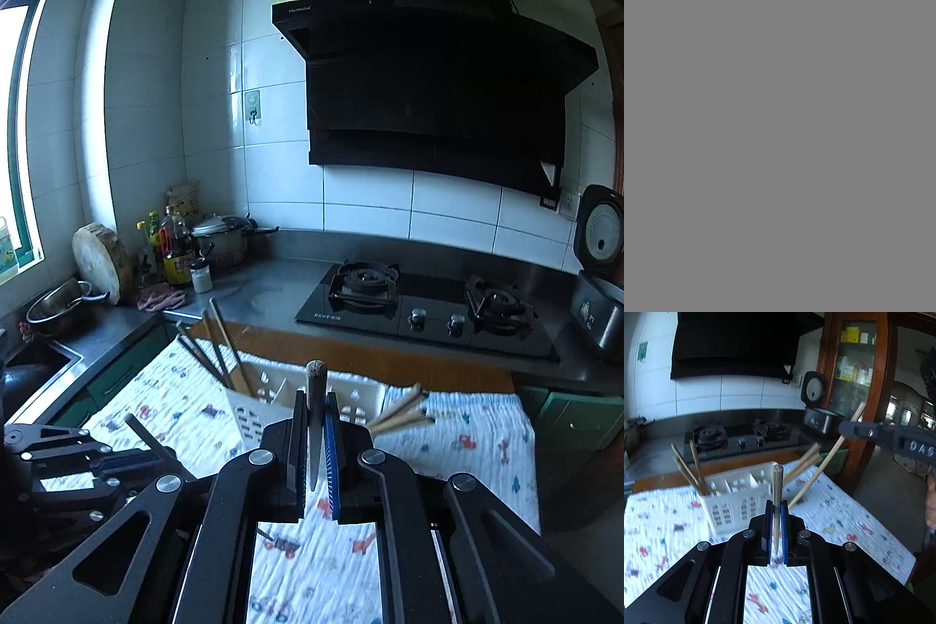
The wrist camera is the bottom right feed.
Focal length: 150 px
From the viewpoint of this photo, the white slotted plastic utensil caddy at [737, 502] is 0.29 m away.
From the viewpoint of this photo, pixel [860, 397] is 0.98 m away.
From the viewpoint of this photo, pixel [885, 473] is 2.53 m away.
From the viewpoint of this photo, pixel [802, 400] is 1.09 m away.
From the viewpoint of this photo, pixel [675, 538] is 0.28 m away.
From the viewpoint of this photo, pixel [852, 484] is 1.26 m away.
